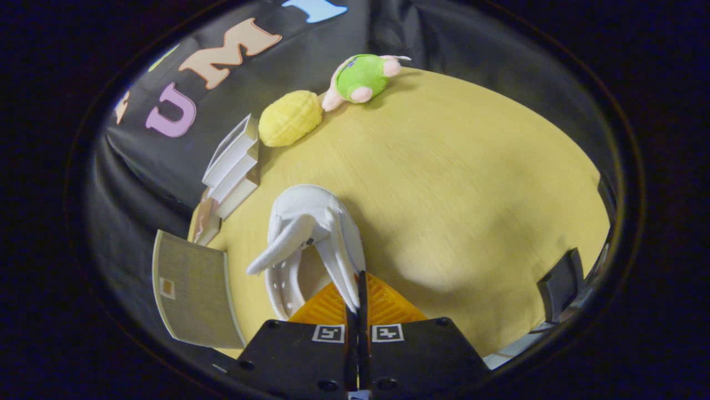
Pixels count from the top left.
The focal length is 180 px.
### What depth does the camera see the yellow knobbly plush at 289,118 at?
About 31.9 cm.

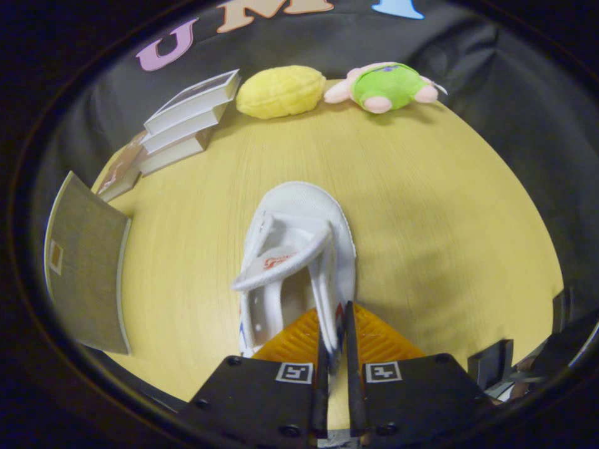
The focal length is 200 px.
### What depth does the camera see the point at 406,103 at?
About 27.0 cm.

